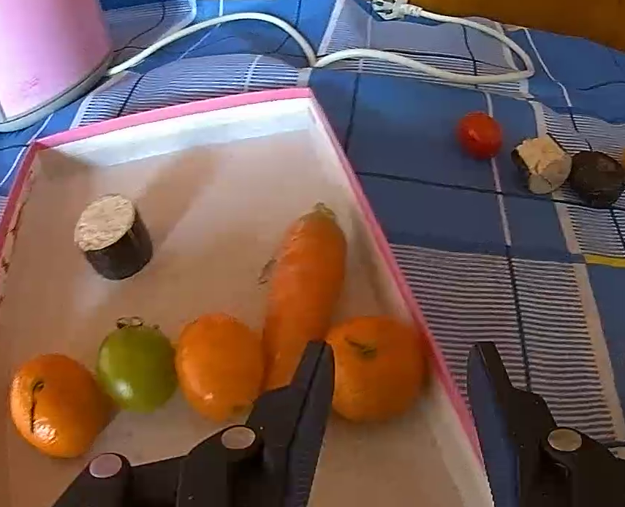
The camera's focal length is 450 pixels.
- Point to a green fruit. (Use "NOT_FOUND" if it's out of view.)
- [137, 369]
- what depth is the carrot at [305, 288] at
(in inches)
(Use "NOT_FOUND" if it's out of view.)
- 6.8 in
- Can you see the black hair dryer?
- no
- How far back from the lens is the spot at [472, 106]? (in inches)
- 11.2 in
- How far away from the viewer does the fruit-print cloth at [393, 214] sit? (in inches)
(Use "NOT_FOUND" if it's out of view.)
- NOT_FOUND
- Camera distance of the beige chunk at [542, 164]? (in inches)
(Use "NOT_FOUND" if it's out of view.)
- 9.1 in
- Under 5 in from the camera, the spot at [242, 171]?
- no
